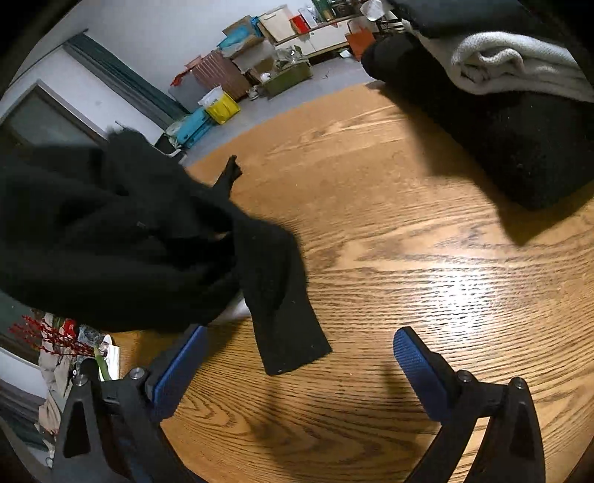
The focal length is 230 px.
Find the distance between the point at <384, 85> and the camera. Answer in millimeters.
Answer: 332 mm
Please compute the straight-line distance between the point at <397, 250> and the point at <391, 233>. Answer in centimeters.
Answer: 2 cm
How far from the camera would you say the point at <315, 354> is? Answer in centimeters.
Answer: 22 cm
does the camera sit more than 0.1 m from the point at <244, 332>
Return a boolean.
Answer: True
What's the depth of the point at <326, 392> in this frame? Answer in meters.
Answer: 0.20 m
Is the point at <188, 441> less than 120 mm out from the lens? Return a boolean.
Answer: False
